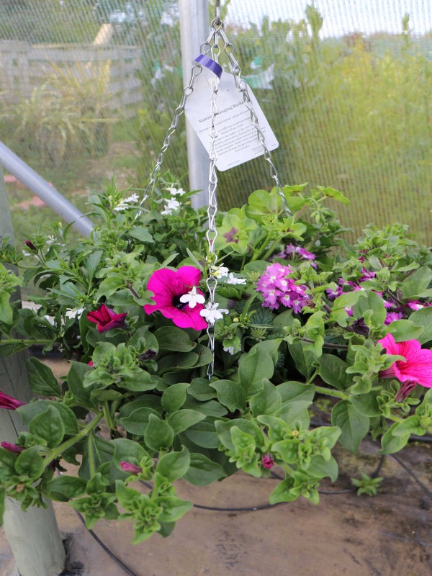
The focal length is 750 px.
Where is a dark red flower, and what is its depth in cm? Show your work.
Location: (106, 318)
Endpoints: (87, 315), (124, 322)
Span in the image = sqrt((124 - 87)^2 + (322 - 315)^2) = 38 px
True span ≈ 3.9 cm
Depth = focal length * true span / span in the image = 750 * 3.9 / 38 = 77.0 cm
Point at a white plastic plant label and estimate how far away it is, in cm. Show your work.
Location: (227, 121)
Endpoints: (196, 76), (254, 157)
Span in the image = sqrt((254 - 196)^2 + (157 - 76)^2) = 100 px
True span ≈ 12.9 cm
Depth = focal length * true span / span in the image = 750 * 12.9 / 100 = 96.8 cm
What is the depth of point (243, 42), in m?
1.244
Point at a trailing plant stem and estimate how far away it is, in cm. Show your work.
Location: (73, 439)
Endpoints: (45, 464), (103, 415)
Span in the image = sqrt((103 - 45)^2 + (464 - 415)^2) = 76 px
True span ≈ 7.3 cm
Depth = focal length * true span / span in the image = 750 * 7.3 / 76 = 72.0 cm
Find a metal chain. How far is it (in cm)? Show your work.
Location: (212, 154)
Endpoints: (209, 379), (218, 13)
Span in the image = sqrt((218 - 209)^2 + (379 - 13)^2) = 366 px
True span ≈ 42.8 cm
Depth = focal length * true span / span in the image = 750 * 42.8 / 366 = 87.7 cm
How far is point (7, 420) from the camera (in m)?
0.995
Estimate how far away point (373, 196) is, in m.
1.323
